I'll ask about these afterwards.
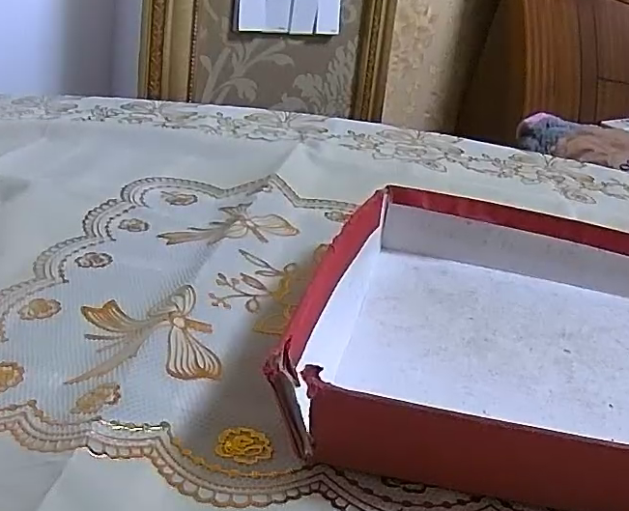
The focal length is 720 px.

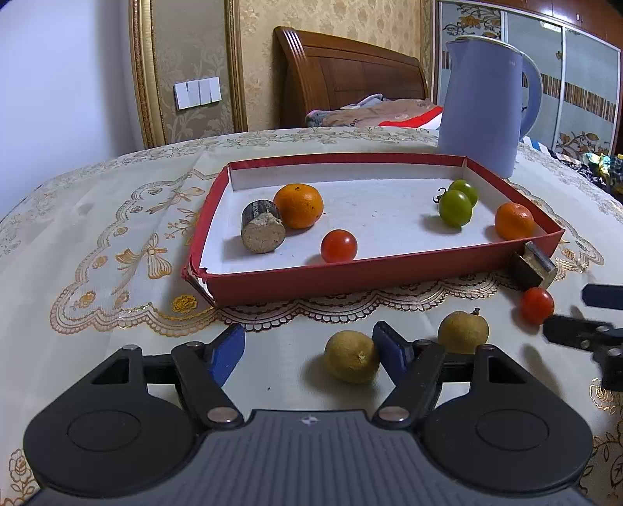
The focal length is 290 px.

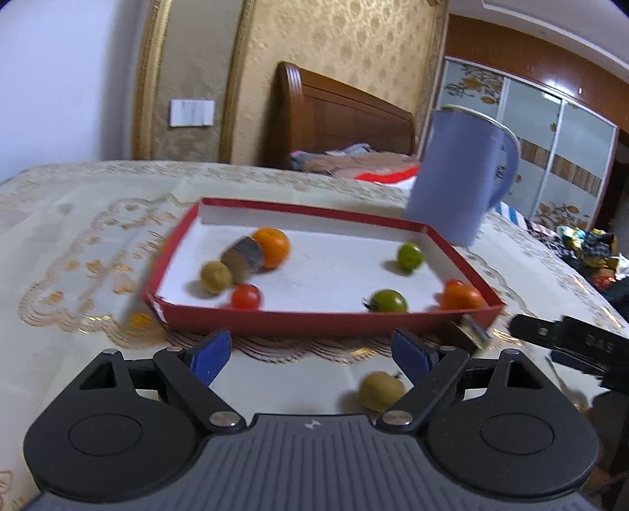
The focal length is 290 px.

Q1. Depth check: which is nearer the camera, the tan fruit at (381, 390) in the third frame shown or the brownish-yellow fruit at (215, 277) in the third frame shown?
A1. the tan fruit

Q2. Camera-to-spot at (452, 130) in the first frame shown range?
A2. roughly 133.5 cm

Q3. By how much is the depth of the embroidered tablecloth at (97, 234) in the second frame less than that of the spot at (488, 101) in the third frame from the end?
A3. 100.0 cm

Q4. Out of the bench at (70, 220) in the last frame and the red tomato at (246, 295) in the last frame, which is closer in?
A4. the red tomato

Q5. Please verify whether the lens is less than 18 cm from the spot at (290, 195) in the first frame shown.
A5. no

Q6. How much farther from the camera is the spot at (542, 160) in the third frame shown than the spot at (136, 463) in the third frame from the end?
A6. 222.9 cm

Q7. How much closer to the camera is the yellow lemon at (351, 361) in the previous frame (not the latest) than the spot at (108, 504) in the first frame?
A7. 5.6 cm

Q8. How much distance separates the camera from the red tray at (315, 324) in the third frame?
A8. roughly 20.5 cm

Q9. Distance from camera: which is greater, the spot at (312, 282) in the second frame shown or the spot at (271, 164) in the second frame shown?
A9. the spot at (271, 164) in the second frame shown

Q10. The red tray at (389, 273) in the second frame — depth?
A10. roughly 18.1 cm

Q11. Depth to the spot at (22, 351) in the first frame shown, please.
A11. roughly 25.8 cm

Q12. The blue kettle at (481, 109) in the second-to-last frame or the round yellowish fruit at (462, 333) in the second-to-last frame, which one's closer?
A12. the round yellowish fruit

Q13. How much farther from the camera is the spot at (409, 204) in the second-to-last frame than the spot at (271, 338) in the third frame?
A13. 7.8 cm

